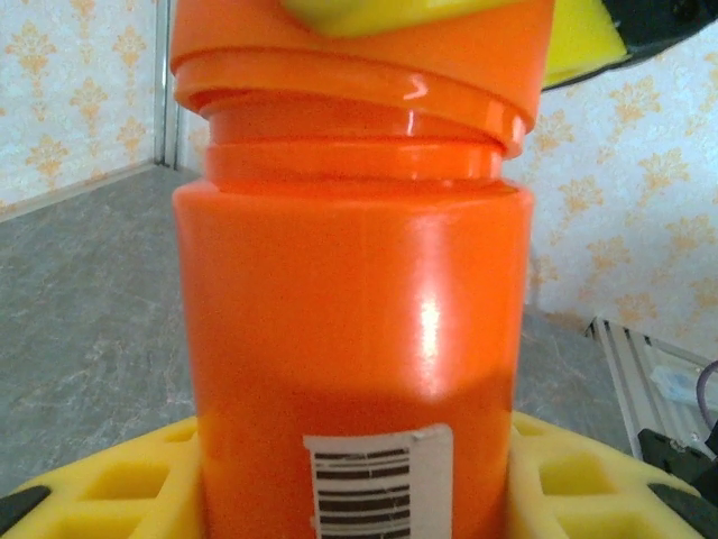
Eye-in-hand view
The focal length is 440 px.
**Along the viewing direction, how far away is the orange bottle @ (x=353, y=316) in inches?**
The camera depth at the orange bottle @ (x=353, y=316) is 1.9 inches.

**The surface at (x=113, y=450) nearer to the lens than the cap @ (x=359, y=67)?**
no

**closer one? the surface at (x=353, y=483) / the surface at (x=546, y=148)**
Comparing the surface at (x=353, y=483) with the surface at (x=546, y=148), the nearer to the camera is the surface at (x=353, y=483).

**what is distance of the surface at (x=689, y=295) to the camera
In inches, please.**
The camera is separated from the surface at (x=689, y=295) by 23.3 inches.

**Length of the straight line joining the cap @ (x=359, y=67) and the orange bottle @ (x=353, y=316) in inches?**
distance from the cap @ (x=359, y=67) to the orange bottle @ (x=353, y=316) is roughly 1.1 inches

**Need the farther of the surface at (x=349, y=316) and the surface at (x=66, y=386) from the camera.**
Of the surface at (x=349, y=316) and the surface at (x=66, y=386), the one with the larger depth is the surface at (x=66, y=386).

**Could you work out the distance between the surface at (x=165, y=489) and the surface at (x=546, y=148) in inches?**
distance from the surface at (x=165, y=489) to the surface at (x=546, y=148) is roughly 24.0 inches

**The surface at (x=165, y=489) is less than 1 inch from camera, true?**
no

